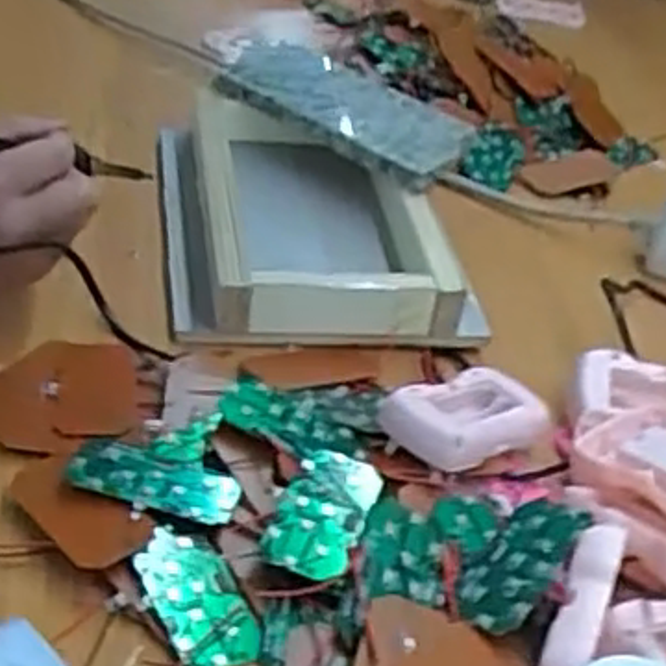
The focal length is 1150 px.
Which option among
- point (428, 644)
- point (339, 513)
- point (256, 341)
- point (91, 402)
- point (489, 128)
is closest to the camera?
point (428, 644)

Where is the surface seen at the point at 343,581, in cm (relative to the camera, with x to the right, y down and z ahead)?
(0.4, 10.4, 47.6)

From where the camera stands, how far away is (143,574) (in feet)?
1.53

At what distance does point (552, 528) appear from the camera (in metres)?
0.50

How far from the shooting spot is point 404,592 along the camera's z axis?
48.1 cm

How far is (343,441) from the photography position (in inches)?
21.42

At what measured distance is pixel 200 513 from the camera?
1.621 ft

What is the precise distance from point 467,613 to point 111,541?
0.15 m

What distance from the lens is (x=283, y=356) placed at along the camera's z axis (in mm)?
628

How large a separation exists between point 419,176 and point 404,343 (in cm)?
12.0

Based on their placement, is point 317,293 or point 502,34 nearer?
point 317,293

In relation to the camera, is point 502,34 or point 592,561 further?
point 502,34

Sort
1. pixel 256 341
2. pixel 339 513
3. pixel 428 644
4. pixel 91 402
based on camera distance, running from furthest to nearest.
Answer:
pixel 256 341
pixel 91 402
pixel 339 513
pixel 428 644

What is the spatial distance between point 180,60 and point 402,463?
1.667ft

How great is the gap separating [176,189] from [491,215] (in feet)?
0.72

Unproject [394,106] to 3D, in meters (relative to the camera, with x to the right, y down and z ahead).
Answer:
(0.041, -0.151, 0.782)

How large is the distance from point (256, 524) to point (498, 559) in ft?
0.35

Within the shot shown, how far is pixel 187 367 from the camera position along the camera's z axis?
1.916 feet

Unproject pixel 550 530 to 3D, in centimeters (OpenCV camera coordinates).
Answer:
(9.4, 8.6, 49.7)

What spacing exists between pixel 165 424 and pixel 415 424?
119mm

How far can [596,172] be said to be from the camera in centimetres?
87.9

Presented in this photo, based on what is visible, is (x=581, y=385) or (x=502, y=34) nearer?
(x=581, y=385)

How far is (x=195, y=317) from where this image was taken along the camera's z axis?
0.63m
